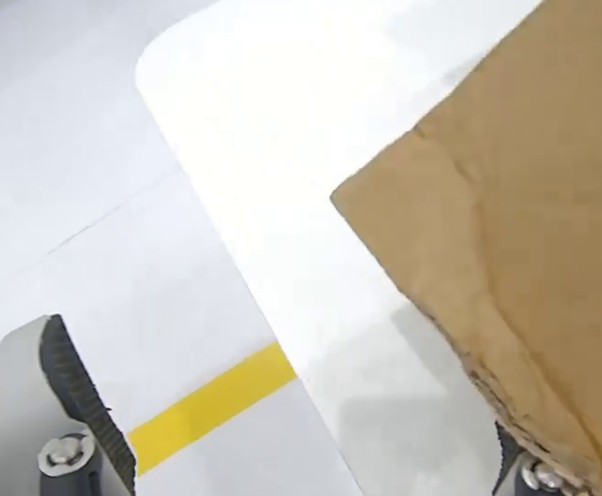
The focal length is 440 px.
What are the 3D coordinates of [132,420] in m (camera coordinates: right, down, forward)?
(-0.368, 0.370, 0.911)

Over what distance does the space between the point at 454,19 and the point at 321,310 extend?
8.76 inches

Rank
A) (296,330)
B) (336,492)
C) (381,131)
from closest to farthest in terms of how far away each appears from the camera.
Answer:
(296,330)
(381,131)
(336,492)

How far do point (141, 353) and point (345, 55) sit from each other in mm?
862

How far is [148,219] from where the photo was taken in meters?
1.182

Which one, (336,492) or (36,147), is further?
(36,147)

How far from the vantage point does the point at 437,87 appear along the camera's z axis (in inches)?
11.19

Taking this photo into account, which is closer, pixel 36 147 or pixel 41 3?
pixel 36 147

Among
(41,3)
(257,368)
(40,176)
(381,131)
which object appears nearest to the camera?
(381,131)

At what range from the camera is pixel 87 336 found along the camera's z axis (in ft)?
3.417

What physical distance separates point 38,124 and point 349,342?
1611 millimetres

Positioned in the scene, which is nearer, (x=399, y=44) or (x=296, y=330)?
(x=296, y=330)

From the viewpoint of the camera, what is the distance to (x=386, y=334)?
0.674 feet

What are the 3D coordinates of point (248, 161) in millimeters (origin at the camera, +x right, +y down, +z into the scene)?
(-32, -51, 281)

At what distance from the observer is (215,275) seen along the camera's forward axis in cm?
105.3

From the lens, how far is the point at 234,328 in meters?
0.972

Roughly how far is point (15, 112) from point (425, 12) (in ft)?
5.383

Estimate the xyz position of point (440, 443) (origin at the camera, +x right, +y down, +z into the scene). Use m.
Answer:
(0.059, 0.081, 0.174)

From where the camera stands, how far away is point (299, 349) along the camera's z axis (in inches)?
8.22

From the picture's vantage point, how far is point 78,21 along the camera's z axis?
5.689 ft

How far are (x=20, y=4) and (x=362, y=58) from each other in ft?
7.124

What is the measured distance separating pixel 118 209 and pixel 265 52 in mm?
1005

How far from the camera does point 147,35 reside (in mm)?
1590
